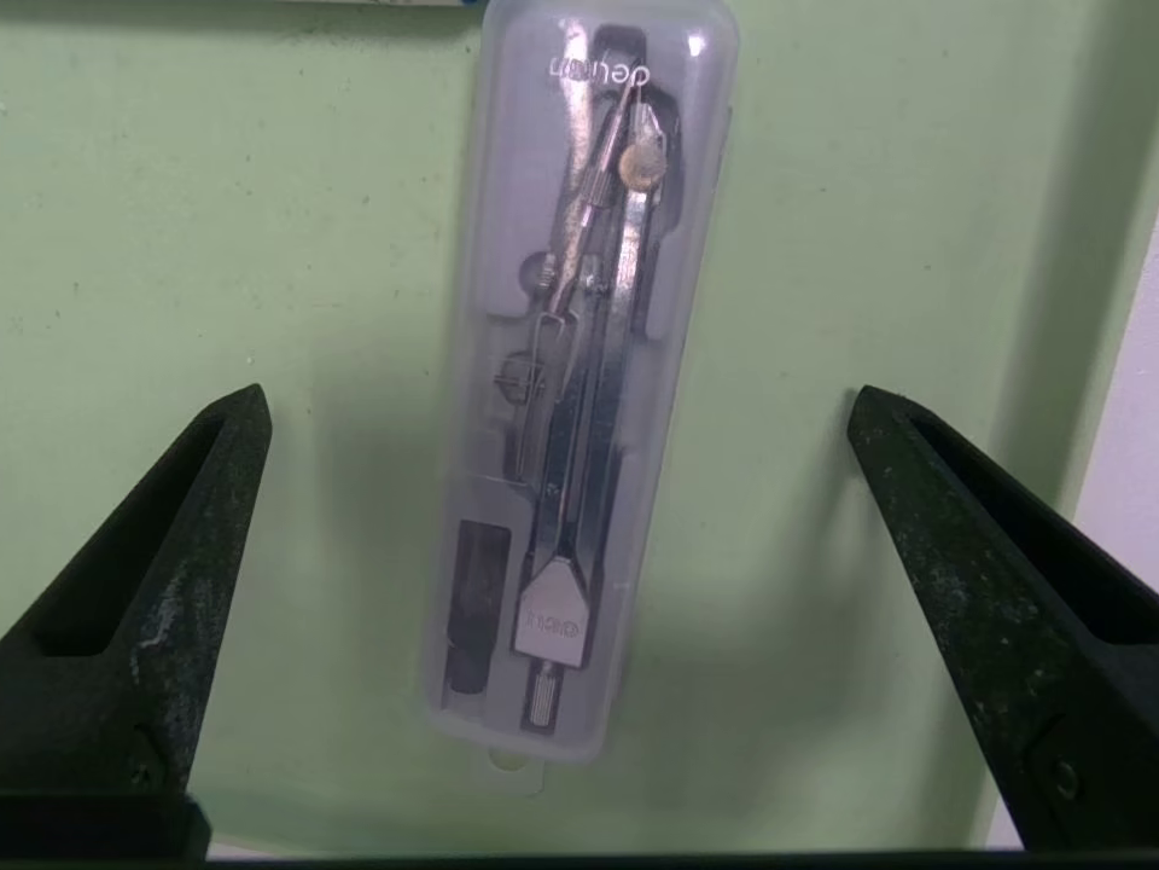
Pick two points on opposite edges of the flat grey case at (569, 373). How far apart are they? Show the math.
Real span: about 3.6 cm
Endpoints: (452, 360), (676, 385)
Span in pixels = sqrt((676 - 452)^2 + (385 - 360)^2) = 225 px
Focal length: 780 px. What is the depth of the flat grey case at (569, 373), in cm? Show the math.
Distance from the camera = focal length * real span / span in pixels = 780 * 3.6 / 225 = 12.5 cm
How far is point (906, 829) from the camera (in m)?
0.141
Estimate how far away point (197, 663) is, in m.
0.090
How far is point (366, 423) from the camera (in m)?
0.140
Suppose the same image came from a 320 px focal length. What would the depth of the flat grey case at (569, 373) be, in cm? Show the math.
Distance from the camera = focal length * real span / span in pixels = 320 * 3.6 / 225 = 5.1 cm
